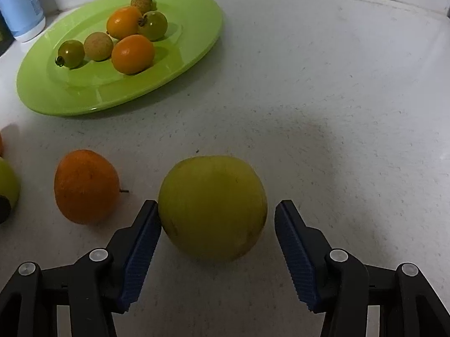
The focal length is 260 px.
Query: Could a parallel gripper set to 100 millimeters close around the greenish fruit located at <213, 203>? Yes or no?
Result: Yes.
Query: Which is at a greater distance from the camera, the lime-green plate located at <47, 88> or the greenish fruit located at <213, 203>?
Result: The more distant is the lime-green plate.
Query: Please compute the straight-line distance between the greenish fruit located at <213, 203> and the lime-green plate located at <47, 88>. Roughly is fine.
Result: Around 193 millimeters.
